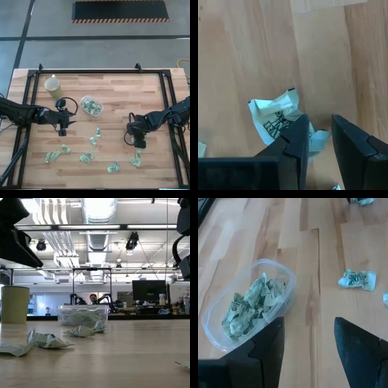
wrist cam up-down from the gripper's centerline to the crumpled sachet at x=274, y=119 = 0.4 cm up.
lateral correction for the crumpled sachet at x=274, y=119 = 3.1 cm to the left.
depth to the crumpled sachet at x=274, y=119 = 10.7 cm.
